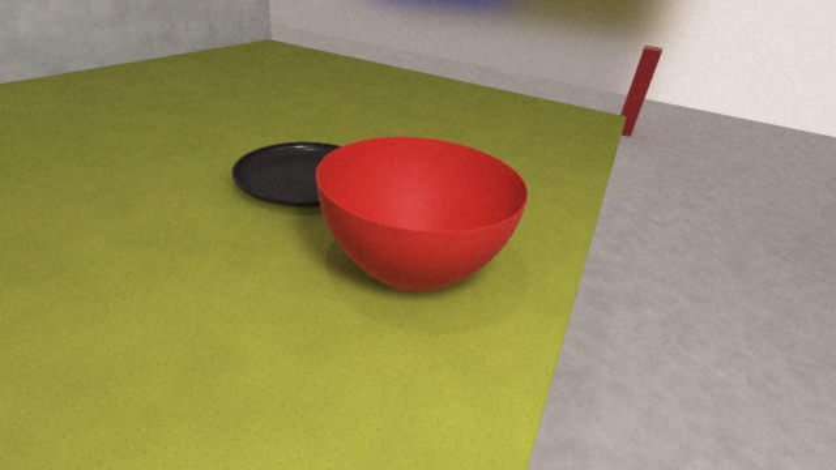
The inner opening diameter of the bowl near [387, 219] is 22.0cm.
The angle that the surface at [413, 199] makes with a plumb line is 33 degrees.
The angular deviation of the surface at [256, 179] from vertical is 89 degrees.
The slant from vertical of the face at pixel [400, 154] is 9 degrees.
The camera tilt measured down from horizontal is 33 degrees.
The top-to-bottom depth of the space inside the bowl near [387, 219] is 11.1cm.
